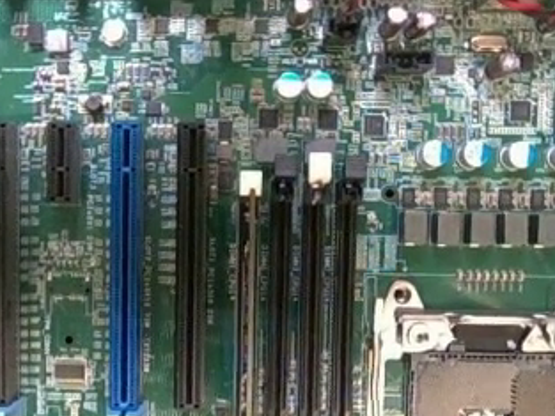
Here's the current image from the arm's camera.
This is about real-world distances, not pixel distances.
distance from point (305,188) to point (520,330) - 0.08 metres
depth of point (305,188) - 0.22 metres
point (534,62) observed depth - 0.23 metres
estimated depth of point (307,15) - 0.22 metres
point (366,156) z distance from camera - 0.23 metres
3D distance between point (366,156) and point (307,15) - 0.05 metres
point (433,266) camera distance - 0.23 metres
depth of point (369,372) - 0.23 metres
